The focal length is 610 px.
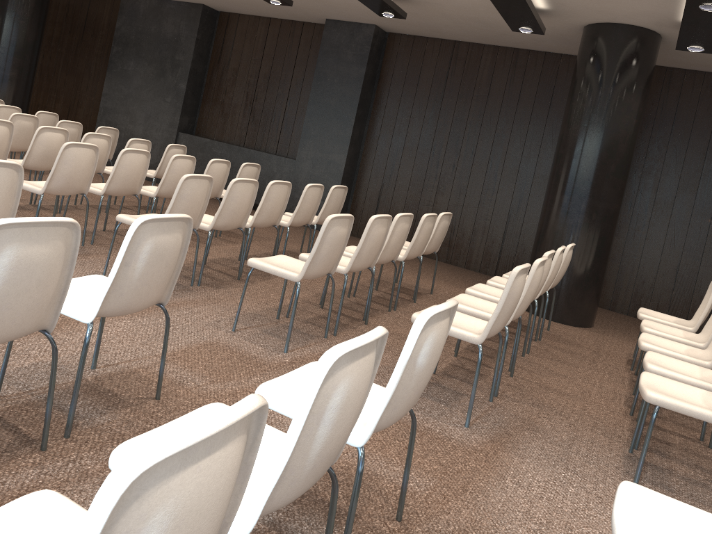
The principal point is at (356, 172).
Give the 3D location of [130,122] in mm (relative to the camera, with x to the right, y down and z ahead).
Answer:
(-4014, -892, 10840)

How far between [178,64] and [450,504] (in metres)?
9.26

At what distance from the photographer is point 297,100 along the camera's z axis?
9.87 meters

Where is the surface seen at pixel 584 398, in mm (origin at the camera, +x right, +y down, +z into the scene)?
(1554, 1532, 4145)

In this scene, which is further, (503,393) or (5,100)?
(5,100)

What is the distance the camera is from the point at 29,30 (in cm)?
1055

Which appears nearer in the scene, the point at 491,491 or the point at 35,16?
the point at 491,491

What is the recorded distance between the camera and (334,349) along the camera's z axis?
1.35 m

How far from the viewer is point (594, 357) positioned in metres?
5.26

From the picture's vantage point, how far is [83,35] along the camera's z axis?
12.0 meters

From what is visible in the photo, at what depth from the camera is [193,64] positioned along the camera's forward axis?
34.1 ft

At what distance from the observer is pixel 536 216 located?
8190 mm

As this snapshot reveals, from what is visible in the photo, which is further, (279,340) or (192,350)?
(279,340)

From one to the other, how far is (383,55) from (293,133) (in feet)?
6.32

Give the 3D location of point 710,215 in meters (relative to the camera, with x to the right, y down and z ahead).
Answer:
(4.27, 0.51, 7.33)

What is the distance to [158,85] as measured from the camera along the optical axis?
10.6 metres

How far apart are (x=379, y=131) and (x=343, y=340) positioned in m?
5.30

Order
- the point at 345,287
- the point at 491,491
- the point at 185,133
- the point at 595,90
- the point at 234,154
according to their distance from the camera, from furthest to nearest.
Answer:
the point at 185,133
the point at 234,154
the point at 595,90
the point at 345,287
the point at 491,491

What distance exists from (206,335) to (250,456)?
9.28ft

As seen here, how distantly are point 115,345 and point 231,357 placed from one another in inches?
25.0

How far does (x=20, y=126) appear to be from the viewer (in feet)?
23.1

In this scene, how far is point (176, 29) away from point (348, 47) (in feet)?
11.0

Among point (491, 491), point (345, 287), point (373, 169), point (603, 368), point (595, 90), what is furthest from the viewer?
point (373, 169)
